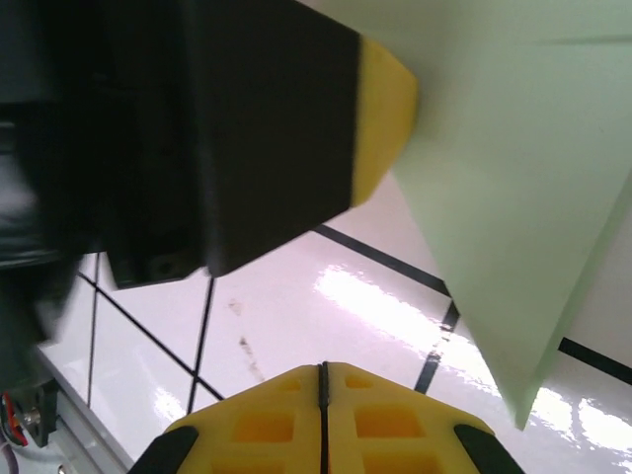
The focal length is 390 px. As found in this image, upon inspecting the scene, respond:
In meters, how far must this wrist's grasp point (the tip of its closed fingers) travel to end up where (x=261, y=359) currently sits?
0.078

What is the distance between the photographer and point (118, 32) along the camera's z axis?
6.3 cm

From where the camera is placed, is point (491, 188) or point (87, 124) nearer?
point (87, 124)

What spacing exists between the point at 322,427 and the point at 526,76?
0.093 metres

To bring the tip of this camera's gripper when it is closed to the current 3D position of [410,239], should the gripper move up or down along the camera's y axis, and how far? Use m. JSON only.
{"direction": "up", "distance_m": 0.035}

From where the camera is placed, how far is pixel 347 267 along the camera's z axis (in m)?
0.134

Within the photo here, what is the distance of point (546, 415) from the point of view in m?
0.104

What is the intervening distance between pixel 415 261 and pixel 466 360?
33 mm

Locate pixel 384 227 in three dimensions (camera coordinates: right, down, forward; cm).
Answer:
(2.2, -0.4, 12.4)

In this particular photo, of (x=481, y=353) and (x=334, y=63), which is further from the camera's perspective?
(x=481, y=353)

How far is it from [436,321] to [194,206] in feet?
0.260

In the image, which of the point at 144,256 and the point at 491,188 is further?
the point at 491,188

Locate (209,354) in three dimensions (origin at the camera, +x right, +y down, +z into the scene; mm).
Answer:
(-50, 54, 186)

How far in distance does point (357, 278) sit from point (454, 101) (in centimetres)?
6.2

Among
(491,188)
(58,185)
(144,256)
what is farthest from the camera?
(491,188)

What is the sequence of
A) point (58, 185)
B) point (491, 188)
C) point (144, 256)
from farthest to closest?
1. point (491, 188)
2. point (144, 256)
3. point (58, 185)

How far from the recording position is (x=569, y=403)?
0.101 m

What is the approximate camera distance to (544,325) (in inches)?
3.99

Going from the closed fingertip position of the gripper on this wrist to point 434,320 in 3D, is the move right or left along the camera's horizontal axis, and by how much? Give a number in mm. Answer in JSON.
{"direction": "right", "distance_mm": 34}

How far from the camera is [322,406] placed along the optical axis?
0.069 meters

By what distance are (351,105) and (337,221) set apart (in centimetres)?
6.0

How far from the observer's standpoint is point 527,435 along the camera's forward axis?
0.353ft

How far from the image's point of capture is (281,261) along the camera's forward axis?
151mm

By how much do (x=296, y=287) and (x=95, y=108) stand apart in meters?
0.097

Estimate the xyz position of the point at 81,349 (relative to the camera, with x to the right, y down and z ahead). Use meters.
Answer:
(-0.163, 0.075, 0.269)

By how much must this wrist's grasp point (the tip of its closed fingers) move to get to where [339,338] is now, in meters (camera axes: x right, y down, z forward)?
(0.006, 0.000, 0.047)

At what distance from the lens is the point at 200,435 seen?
0.060m
